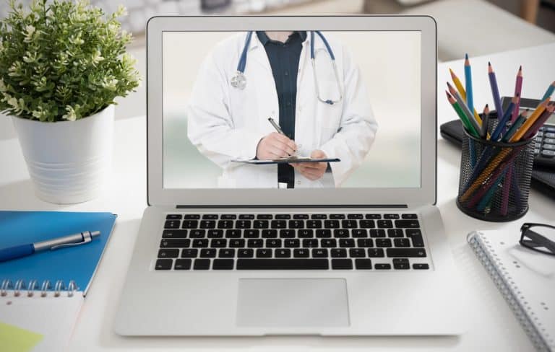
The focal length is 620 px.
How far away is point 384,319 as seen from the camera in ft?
2.51

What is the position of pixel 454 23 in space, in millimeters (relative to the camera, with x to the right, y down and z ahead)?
(621, -537, 2182)

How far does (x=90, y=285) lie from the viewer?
2.82 ft

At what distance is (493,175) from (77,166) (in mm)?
657

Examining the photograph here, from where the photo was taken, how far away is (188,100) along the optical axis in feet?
3.19

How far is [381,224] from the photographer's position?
929mm

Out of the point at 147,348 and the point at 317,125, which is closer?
the point at 147,348

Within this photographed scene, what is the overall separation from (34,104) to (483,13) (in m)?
1.76

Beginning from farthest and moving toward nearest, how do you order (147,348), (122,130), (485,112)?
(122,130)
(485,112)
(147,348)

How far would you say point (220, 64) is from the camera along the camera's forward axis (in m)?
0.97

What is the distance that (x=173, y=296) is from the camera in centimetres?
80

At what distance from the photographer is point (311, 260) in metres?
0.87

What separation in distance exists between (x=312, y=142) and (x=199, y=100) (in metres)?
0.19

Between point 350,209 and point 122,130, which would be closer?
point 350,209

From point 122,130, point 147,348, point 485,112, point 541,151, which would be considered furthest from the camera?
point 122,130

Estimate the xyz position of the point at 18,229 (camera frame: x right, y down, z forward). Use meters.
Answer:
(-0.40, 0.08, 0.96)

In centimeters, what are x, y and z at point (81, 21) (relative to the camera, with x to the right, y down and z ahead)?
(-30, -23, 94)

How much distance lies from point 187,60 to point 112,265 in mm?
332

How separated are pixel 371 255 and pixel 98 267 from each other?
1.29 ft

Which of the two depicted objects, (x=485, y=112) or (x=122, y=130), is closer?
(x=485, y=112)

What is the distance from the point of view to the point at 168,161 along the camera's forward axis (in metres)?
0.97

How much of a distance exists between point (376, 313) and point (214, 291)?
0.69 feet

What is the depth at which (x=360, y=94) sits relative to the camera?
968mm
